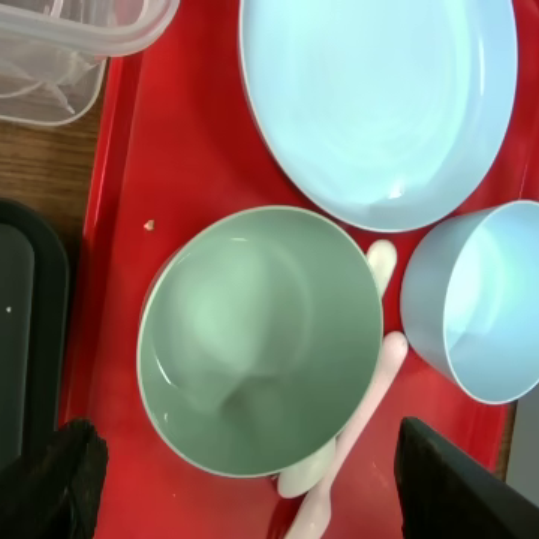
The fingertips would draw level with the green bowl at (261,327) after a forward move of 14.9 centimetres.
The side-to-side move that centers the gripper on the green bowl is 0.6 centimetres right.
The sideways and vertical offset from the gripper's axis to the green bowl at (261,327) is 0.6 centimetres right and 6.8 centimetres down.
